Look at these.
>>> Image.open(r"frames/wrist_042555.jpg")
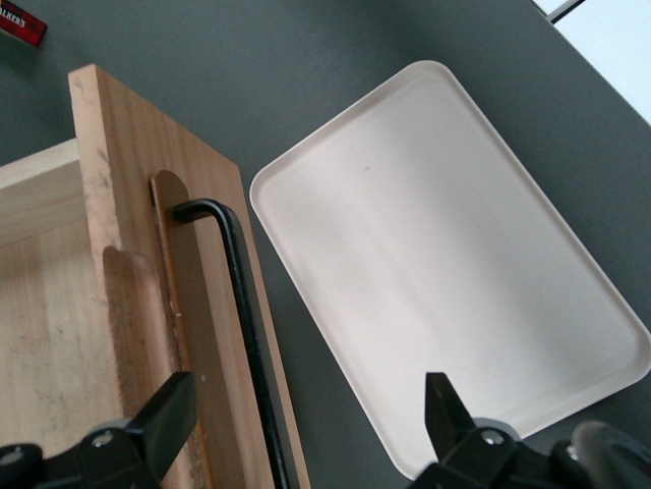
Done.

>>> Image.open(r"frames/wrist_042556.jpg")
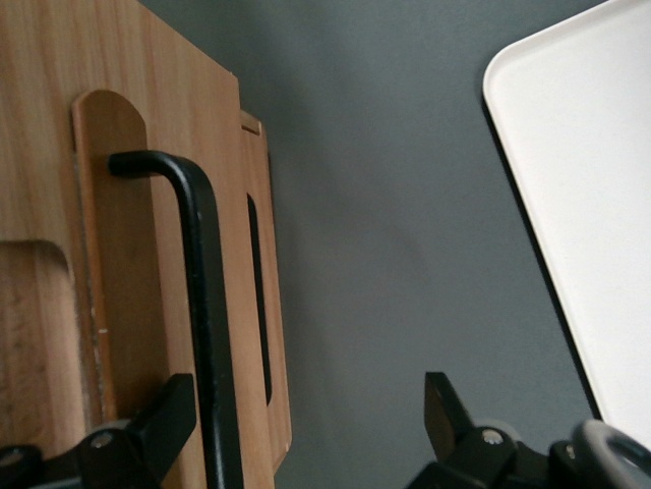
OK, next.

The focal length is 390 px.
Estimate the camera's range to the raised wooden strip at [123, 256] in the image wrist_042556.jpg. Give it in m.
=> 0.141 m
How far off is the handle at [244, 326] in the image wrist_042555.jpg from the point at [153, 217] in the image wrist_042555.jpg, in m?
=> 0.067 m
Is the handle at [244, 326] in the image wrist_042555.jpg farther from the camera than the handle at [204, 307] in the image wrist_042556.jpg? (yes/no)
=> yes
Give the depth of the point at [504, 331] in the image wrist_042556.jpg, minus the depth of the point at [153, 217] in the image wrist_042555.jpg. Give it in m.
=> 0.176 m
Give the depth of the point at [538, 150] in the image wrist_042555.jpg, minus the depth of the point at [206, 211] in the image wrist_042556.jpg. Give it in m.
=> 0.263 m
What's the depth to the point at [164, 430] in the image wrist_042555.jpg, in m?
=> 0.118 m
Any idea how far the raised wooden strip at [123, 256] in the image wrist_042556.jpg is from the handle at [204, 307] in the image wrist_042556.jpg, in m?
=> 0.039 m
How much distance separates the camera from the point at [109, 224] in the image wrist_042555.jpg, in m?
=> 0.161 m
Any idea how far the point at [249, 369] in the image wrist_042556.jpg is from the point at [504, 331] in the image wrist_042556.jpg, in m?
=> 0.245 m
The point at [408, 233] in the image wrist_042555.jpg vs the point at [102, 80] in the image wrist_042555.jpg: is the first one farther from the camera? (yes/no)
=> yes
